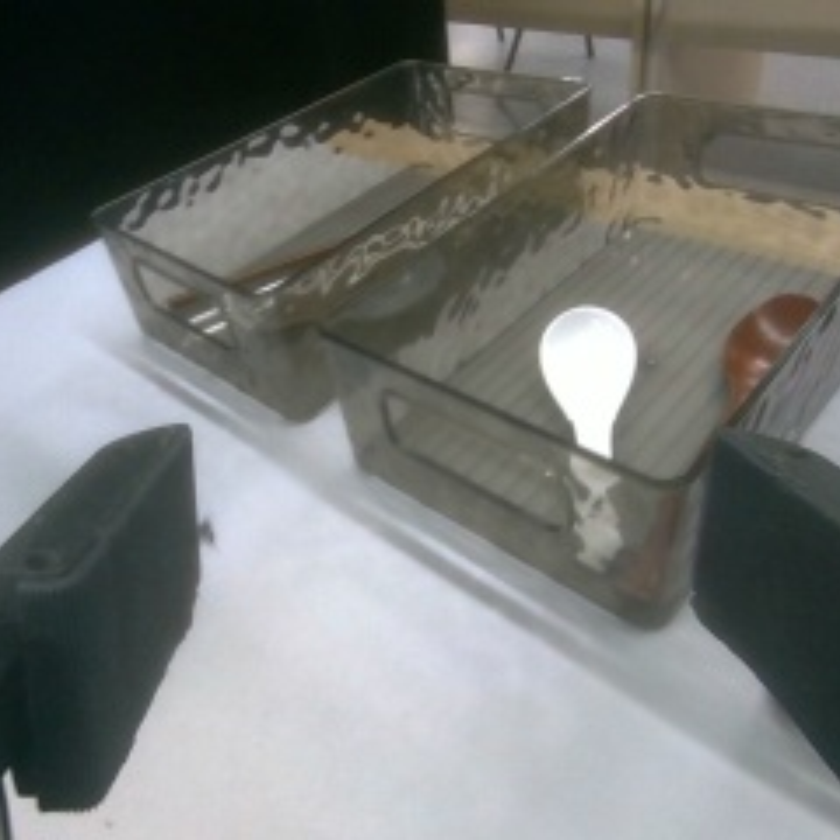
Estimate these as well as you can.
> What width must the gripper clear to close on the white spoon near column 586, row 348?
~4.0 cm
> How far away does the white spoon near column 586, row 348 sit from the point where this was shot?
~34.7 cm
